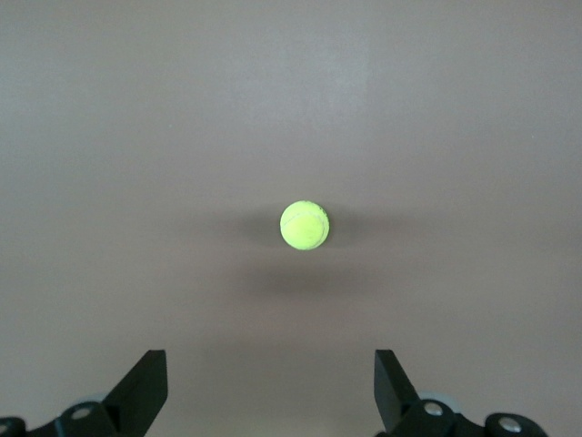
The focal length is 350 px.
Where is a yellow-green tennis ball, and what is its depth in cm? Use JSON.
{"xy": [304, 218], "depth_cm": 45.3}
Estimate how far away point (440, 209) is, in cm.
48.9
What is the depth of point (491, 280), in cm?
50.7
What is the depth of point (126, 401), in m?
0.115
